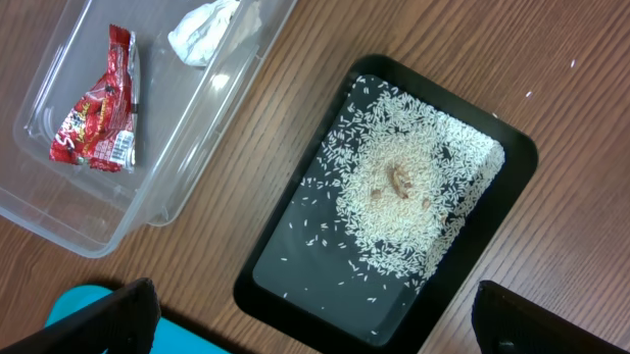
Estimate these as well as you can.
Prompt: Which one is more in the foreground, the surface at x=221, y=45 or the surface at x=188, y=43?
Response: The surface at x=221, y=45.

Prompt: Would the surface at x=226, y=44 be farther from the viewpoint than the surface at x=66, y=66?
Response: No.

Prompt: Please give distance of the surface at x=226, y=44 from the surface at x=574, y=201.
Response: Roughly 36.2 cm.

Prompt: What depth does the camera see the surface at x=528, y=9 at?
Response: Roughly 31.0 cm.

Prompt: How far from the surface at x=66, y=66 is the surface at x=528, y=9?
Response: Roughly 45.4 cm.

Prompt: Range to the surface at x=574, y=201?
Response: Roughly 33.3 cm.

